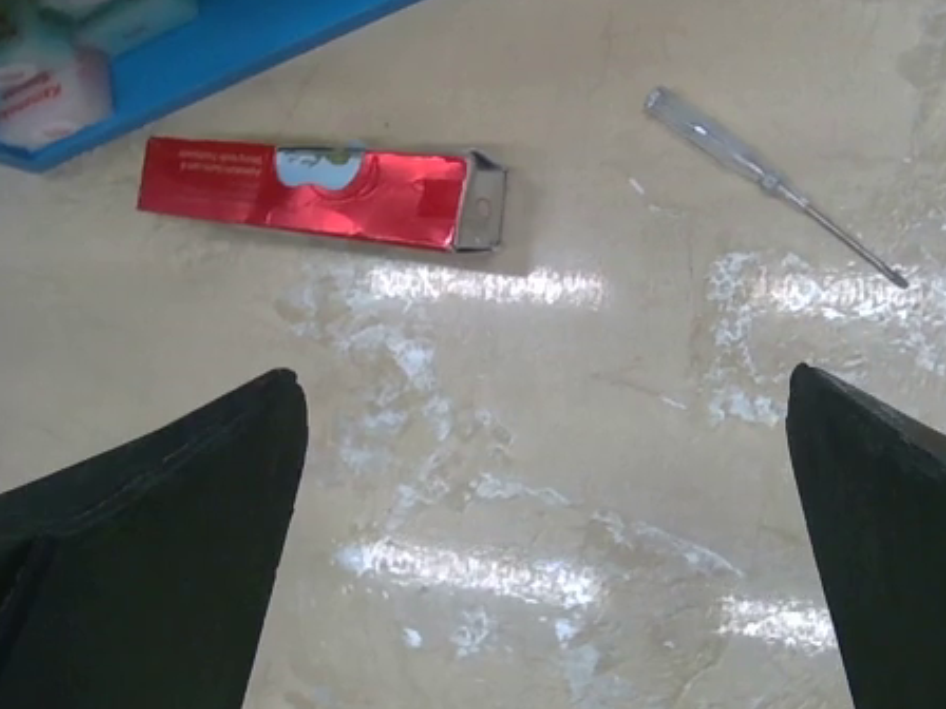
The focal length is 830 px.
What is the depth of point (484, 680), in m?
0.38
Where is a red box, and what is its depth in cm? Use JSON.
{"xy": [400, 199], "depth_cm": 37.0}
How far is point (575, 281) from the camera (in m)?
0.39
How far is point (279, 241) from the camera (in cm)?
44.7
